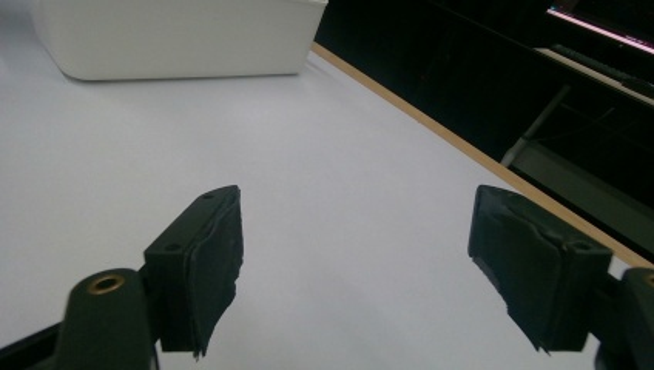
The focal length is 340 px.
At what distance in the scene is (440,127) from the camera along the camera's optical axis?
533 millimetres

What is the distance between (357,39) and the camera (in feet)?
5.163

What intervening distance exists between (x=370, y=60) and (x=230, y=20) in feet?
4.517

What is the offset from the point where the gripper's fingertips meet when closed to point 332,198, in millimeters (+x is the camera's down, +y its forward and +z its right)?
(4, 157, -4)

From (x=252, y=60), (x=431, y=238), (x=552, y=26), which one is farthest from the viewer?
(x=552, y=26)

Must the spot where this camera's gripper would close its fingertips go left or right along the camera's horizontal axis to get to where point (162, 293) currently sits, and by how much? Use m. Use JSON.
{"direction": "left", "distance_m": 0.040}

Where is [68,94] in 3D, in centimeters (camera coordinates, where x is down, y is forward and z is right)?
(-7.0, 26.0, -20.1)

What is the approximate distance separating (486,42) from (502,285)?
1153 millimetres

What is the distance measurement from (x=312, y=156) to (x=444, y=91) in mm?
1472

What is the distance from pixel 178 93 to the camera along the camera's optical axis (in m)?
0.313

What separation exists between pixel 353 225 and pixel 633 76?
1.613 metres

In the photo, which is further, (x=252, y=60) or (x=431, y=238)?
(x=252, y=60)

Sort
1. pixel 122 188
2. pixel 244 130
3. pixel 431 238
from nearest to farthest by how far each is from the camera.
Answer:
pixel 122 188 < pixel 431 238 < pixel 244 130

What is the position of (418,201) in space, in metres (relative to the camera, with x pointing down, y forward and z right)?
(0.015, 0.309, 0.085)

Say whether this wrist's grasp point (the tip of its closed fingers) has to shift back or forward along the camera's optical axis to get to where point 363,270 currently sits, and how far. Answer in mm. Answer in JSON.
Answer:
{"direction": "forward", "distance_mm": 110}

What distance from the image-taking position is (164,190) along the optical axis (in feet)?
0.717

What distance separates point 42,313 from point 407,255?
21.0 cm

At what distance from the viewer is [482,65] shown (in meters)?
1.549

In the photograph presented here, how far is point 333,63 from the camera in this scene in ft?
1.916

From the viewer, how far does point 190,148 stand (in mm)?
258

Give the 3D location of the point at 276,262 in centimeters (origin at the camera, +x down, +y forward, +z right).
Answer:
(4.8, 20.4, -3.0)

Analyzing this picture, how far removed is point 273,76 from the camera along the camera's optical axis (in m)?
0.414

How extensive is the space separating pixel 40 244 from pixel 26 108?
0.127 m

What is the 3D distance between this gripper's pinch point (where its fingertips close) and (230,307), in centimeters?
10.1

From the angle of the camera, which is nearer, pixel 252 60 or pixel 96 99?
pixel 96 99

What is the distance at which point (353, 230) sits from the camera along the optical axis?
24.9 centimetres

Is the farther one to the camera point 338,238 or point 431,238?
point 431,238
